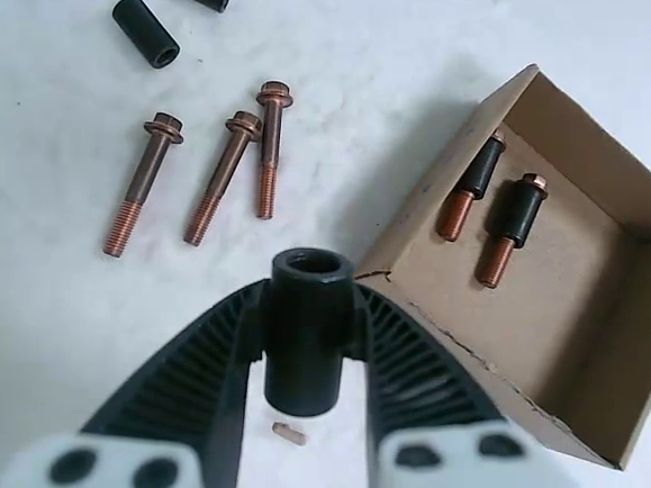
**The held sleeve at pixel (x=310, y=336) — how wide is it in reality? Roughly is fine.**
About 3 cm, judging by the image.

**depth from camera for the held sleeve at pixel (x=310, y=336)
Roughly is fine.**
The held sleeve at pixel (x=310, y=336) sits about 12 cm away.

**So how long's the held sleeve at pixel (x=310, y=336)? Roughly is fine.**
I'd say 4 cm.

